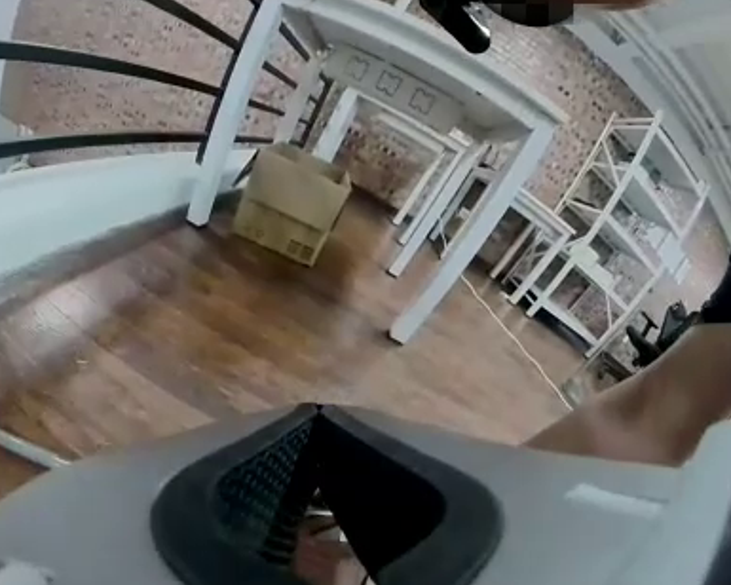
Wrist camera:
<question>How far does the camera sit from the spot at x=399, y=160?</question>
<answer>approx. 2216 millimeters</answer>
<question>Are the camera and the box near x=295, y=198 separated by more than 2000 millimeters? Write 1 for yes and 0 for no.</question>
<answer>0</answer>
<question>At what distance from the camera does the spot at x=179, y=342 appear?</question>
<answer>approx. 459 millimeters</answer>
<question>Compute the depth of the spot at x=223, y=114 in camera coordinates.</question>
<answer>approx. 585 millimeters</answer>
